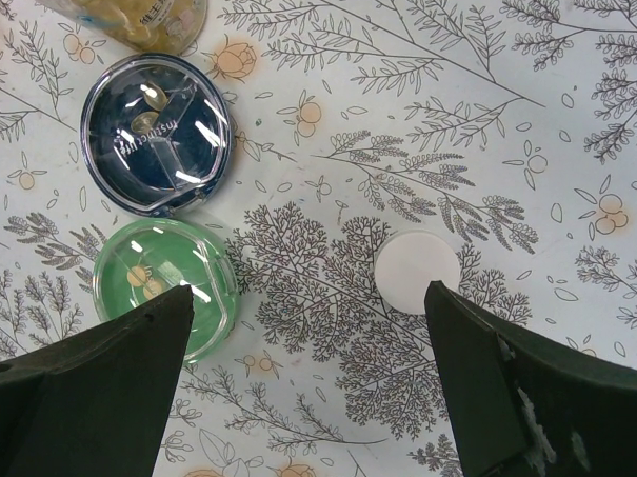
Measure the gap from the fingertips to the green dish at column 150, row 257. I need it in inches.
Approx. 4.0 in.

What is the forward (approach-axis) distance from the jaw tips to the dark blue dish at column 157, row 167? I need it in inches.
Approx. 2.8 in.

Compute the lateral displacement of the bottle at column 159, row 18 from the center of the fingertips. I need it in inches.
Left by 2.4 in.

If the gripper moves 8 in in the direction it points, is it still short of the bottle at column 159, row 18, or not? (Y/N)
N.

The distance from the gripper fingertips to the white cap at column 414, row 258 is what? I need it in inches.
Approx. 2.5 in.

